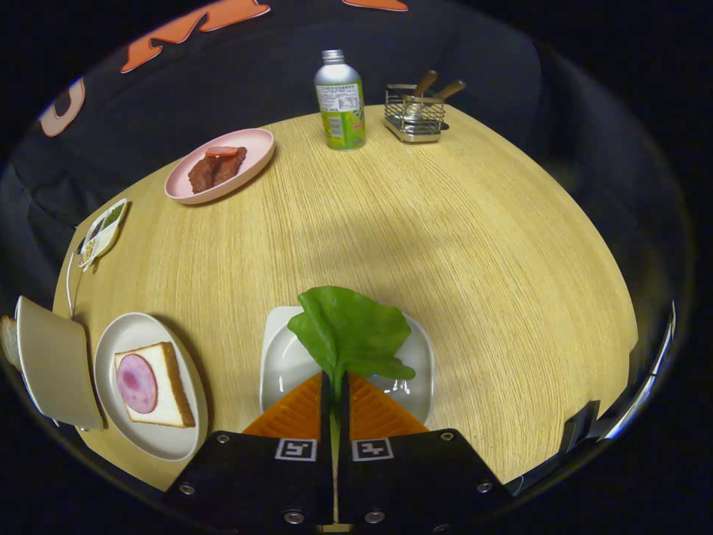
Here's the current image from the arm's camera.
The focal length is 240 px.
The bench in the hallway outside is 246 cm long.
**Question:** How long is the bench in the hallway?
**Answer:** 246 cm

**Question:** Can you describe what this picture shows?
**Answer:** A wooden table seen from a gripper's camera, with a green leaf at the gripper, plates of bread and meat-like food, and a small wire basket.

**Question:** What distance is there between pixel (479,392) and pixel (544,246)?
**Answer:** 19.8 cm

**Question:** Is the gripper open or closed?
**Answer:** It is closed on the leaf.

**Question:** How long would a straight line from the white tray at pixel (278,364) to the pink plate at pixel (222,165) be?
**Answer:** 34.1 cm

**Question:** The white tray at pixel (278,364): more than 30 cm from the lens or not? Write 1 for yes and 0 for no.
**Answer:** 0

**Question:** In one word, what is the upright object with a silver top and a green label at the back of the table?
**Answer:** Bottle

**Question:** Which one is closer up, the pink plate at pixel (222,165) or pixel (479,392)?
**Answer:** pixel (479,392)

